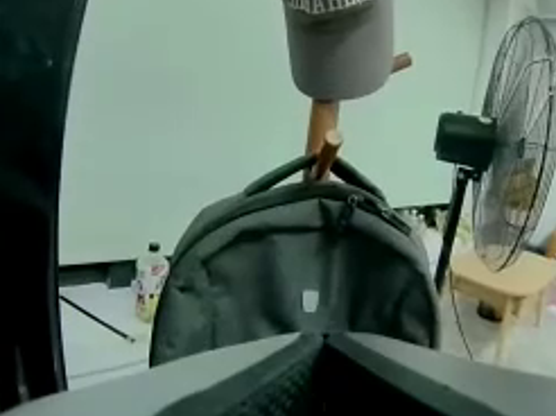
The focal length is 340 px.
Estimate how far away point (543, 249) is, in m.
2.810
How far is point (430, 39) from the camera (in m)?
2.019
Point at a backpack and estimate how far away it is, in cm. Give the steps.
Location: (274, 258)
Edges: (171, 264), (423, 248)
Size in the image = √((423 − 171)² + (264 − 248)²) = 253 px
Real size ≈ 24.0 cm
Distance = focal length × real size / size in the image = 340 × 24.0 / 253 = 32.3 cm
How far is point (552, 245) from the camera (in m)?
2.481
